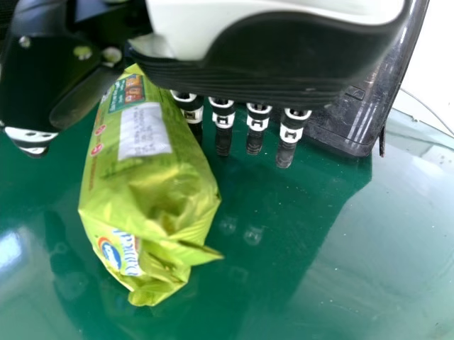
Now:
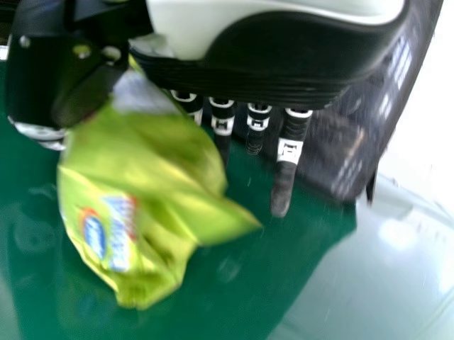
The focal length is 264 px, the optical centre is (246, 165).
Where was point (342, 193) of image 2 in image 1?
[352, 153]
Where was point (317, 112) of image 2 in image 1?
hidden
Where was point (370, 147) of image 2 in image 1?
[375, 108]
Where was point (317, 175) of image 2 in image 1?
[329, 138]
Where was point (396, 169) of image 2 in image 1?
[416, 105]
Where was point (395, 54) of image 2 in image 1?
hidden
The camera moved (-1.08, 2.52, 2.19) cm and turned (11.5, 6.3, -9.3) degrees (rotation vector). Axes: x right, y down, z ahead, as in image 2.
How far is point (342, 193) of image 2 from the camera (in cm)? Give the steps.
In image 1: (352, 153)
Lens distortion: too large to triangulate
Depth by eye ≈ 21.3 cm
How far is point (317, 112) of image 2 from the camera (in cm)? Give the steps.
In image 1: hidden, so can't triangulate
Depth by eye ≈ 20.6 cm
